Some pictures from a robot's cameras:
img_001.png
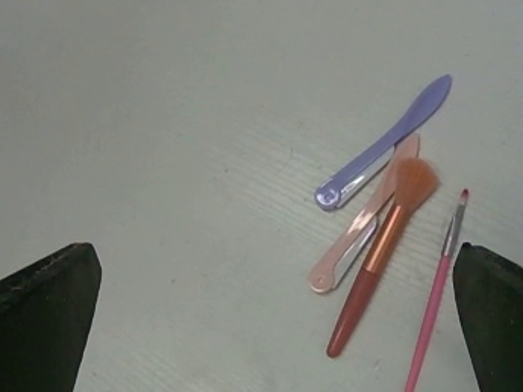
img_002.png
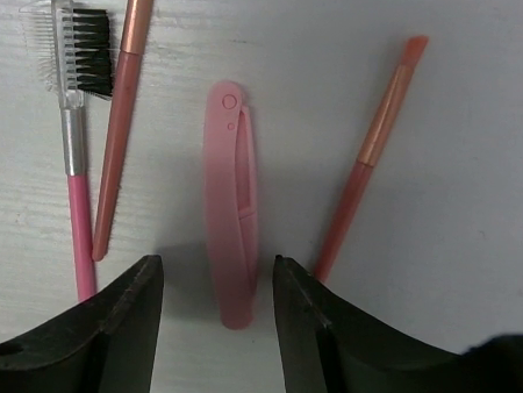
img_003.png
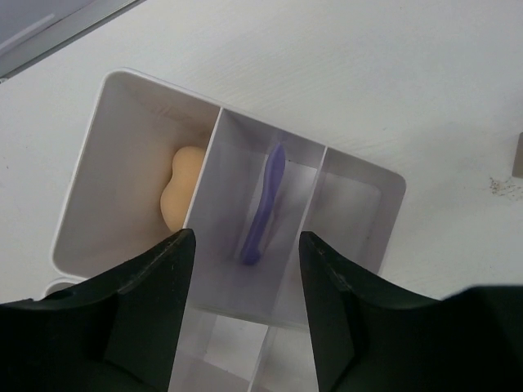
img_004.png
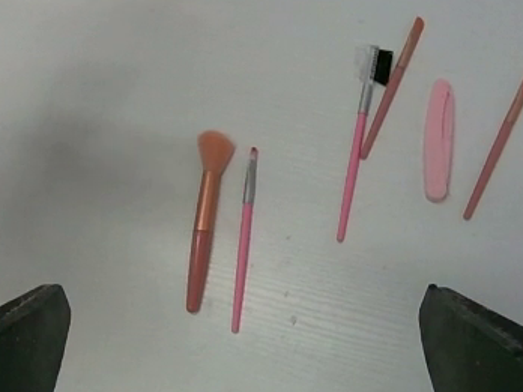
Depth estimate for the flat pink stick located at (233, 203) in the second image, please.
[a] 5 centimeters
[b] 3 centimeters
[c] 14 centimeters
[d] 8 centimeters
c
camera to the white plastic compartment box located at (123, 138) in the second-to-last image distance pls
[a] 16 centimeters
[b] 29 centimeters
a
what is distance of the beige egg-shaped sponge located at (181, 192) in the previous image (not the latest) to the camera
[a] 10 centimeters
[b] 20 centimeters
b
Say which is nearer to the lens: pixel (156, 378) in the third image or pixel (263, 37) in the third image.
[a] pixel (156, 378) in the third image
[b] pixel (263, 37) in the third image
a
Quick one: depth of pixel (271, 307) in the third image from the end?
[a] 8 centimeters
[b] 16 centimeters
b
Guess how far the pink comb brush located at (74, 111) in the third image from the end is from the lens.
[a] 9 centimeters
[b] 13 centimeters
b
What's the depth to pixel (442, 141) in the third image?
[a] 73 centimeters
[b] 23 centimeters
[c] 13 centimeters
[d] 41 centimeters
b
